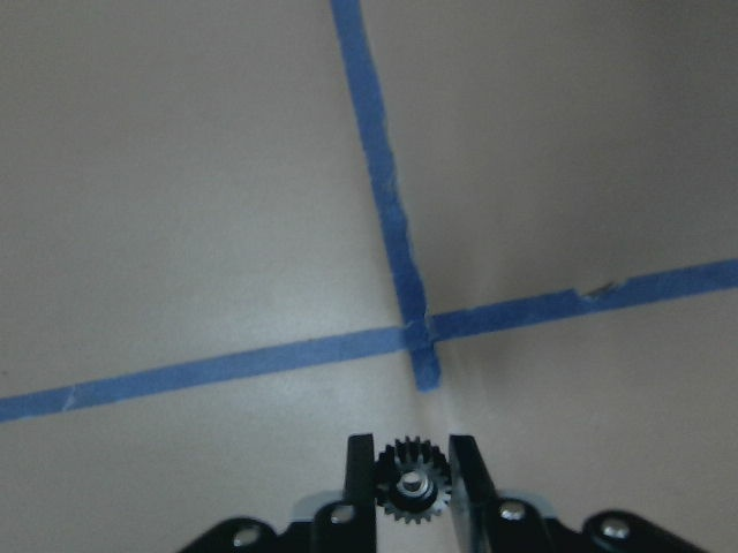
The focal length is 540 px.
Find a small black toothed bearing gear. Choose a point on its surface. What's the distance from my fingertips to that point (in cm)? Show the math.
Where the fingertips would meet: pixel (410, 469), depth ≈ 16.0 cm
Small black toothed bearing gear: pixel (411, 469), depth ≈ 14.1 cm
Ahead = object depth - fingertip depth = 14.1 - 16.0 = -1.9 cm
Right of the fingertips ≈ -0.1 cm
Down from the fingertips ≈ -0.7 cm
Straight-line distance = √(ahead² + right² + down²) = √((-1.9)² + (-0.1)² + (-0.7)²) = 2.0 cm
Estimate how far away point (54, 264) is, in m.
0.20
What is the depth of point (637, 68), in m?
0.17
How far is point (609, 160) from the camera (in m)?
0.17
